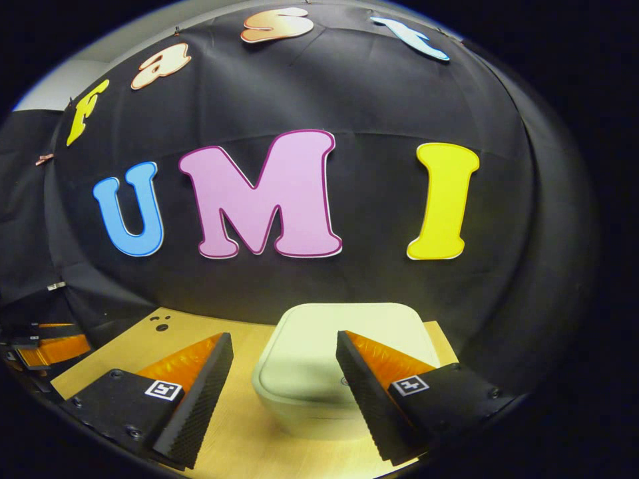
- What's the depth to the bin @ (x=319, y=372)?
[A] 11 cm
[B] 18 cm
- [B]
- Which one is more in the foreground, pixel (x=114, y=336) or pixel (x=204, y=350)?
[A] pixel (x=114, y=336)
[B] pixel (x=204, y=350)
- [B]
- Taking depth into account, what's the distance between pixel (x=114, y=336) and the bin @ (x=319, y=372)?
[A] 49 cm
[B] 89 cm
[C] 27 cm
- [B]
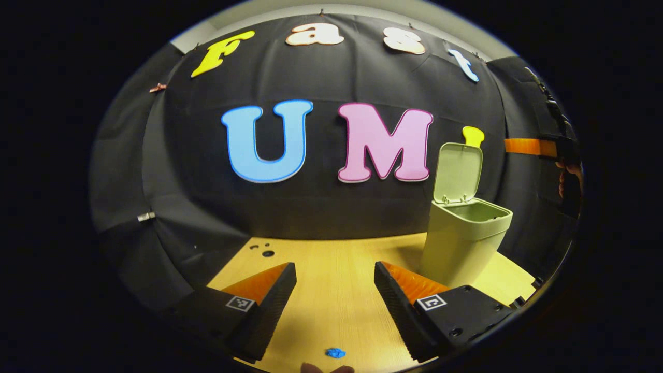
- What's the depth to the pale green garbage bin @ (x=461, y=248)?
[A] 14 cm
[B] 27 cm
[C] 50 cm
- [B]
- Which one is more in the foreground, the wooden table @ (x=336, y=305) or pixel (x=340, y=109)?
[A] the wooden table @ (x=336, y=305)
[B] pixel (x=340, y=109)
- [A]
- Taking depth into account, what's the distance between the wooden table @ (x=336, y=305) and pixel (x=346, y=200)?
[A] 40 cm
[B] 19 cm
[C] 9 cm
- [A]
